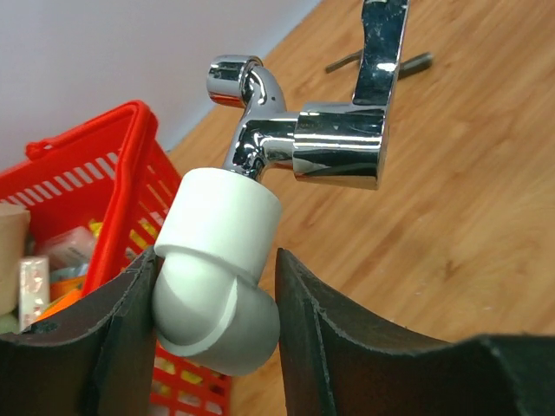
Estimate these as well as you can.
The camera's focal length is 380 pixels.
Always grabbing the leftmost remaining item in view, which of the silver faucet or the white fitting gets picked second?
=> the silver faucet
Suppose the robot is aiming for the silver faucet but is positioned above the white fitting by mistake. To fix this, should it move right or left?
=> right
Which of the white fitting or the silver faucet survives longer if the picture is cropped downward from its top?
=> the white fitting
